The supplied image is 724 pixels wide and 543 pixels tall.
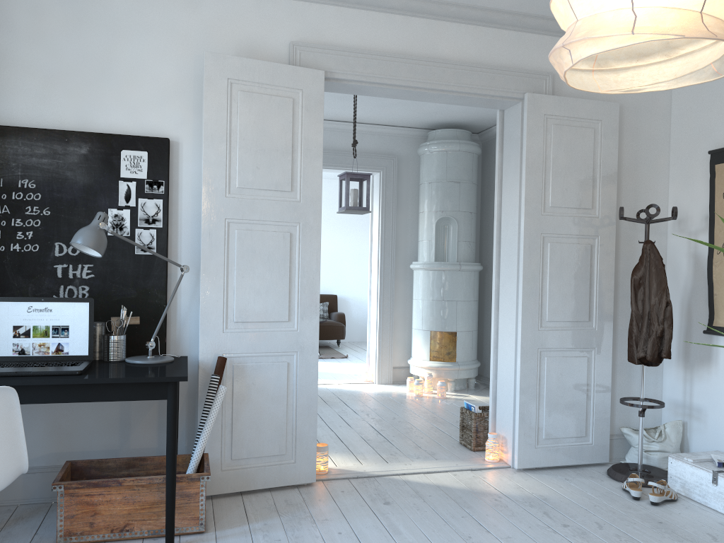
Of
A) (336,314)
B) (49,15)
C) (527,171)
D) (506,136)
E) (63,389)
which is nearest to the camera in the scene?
(63,389)

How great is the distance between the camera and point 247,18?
348 centimetres

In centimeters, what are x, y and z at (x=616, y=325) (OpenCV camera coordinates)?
(169, 28, 416)

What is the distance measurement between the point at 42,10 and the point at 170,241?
1320mm

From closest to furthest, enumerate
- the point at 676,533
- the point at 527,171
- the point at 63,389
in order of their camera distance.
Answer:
1. the point at 63,389
2. the point at 676,533
3. the point at 527,171

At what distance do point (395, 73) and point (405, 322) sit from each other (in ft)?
12.2

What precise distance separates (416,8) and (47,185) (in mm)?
2271

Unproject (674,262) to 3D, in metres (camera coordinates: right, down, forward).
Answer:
(2.09, -0.14, 4.19)

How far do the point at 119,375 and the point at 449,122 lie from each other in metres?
4.85

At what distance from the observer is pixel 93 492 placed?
2752 millimetres

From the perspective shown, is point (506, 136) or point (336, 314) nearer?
point (506, 136)

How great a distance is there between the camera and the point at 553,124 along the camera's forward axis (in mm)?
3914

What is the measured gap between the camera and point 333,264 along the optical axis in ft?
35.5

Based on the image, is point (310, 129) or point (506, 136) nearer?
point (310, 129)

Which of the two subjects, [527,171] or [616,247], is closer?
[527,171]

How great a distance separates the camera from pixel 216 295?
3303 mm

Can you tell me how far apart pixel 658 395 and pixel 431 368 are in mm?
2559

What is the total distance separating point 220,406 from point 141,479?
491 mm

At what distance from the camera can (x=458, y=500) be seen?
3381mm

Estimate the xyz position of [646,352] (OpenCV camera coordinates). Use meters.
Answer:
(1.68, 0.41, 3.71)

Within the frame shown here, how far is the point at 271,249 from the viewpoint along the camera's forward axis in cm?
342

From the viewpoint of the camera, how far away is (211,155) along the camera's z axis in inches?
129

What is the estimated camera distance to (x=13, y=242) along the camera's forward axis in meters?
3.14
